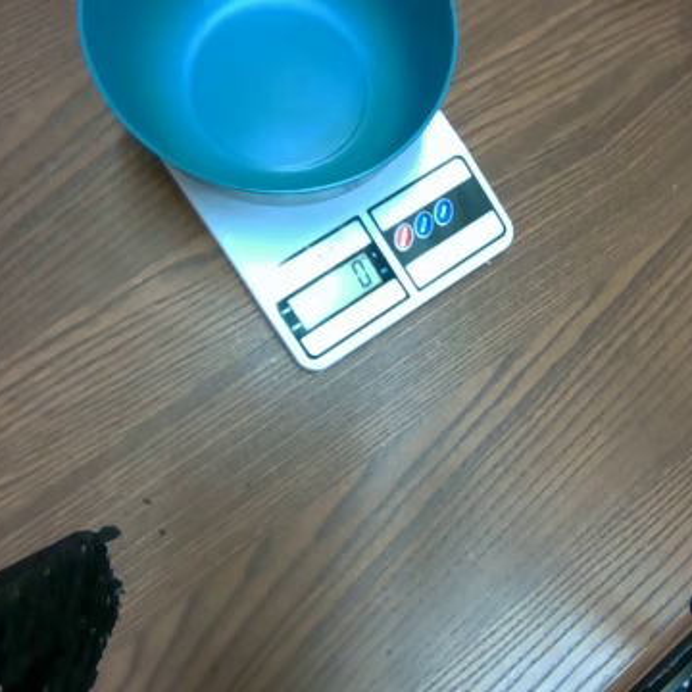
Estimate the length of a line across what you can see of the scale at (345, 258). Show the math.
Physical size ≈ 15.2 cm
Edges: (241, 274), (455, 132)
Size in the image = √((455 - 241)² + (274 - 132)²) = 257 px
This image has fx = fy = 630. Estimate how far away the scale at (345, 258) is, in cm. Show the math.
Depth = focal length · physical size / size in the image = 630 · 15.2 / 257 = 37.3 cm
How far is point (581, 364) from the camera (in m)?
0.39
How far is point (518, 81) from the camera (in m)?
0.41
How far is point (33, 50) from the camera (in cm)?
36.0
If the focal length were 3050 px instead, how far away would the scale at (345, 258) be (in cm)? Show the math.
Depth = focal length · physical size / size in the image = 3050 · 15.2 / 257 = 180.4 cm
